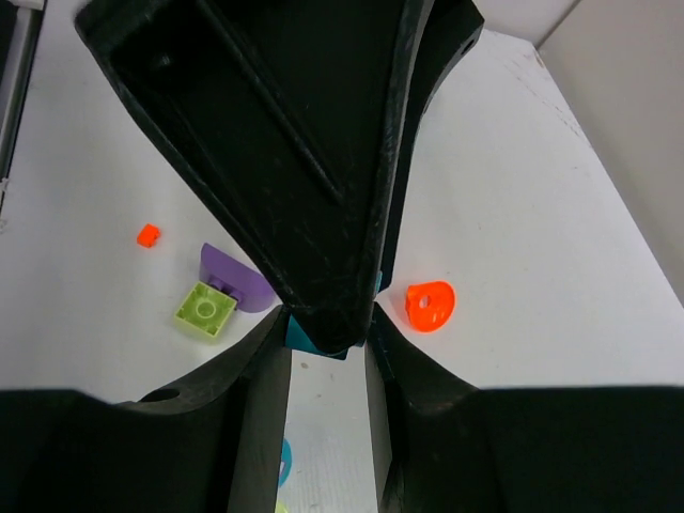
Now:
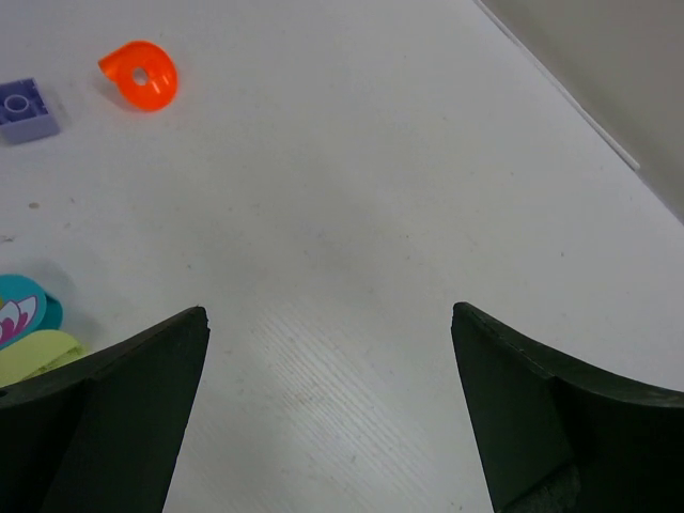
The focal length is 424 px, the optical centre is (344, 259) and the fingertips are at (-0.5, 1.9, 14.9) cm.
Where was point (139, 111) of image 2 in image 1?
[413, 328]
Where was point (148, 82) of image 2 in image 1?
[427, 308]
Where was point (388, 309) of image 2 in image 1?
out of view
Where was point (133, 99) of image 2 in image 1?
[413, 318]
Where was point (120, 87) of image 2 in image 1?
[409, 306]
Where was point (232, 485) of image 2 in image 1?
out of view
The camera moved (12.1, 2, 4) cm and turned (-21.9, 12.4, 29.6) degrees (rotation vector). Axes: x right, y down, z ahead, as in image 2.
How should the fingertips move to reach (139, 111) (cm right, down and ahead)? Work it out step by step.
Same point in image 1: (413, 328)
Lens distortion: small
Without the rotation = (413, 328) rotated by (21.9, -12.4, -29.6) degrees = (307, 150)
Shift in x = 307 - 139 = 168 px
Pixels from centre = 307 - 344 = -37 px
Depth = (focal length × move right - pixels from centre × move ahead) / shift = (424 × 12.1 - (-37) × 4) / 168 = (5130.4 - (-148)) / 168 = 5278.4 / 168 = 31.4 cm
Right of the camera ≈ -15.3 cm
Down from the camera ≈ -11.1 cm
From the fingertips = (right, down, depth) - fingertips = (-15.3, -11.1, 31.4) - (-0.5, 1.9, 14.9) = (-14.8, -13.0, 16.5) cm
If I closed now, would that point be between the fingertips? no
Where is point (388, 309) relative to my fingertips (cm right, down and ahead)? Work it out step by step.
Same point in image 1: out of view, so can't triangulate
Depth by eye ≈ 32.9 cm
Right of the camera = (x - centre x) × depth / focal length = (388 - 344) × 32.9 / 424 = 3.4 cm
Down from the camera = (y - centre y) × depth / focal length = (309 - 259) × 32.9 / 424 = 3.9 cm
From the fingertips = (right, down, depth) - fingertips = (3.4, 3.9, 32.9) - (-0.5, 1.9, 14.9) = (3.9, 2.0, 18.0) cm
If I closed now, would that point be between the fingertips? no
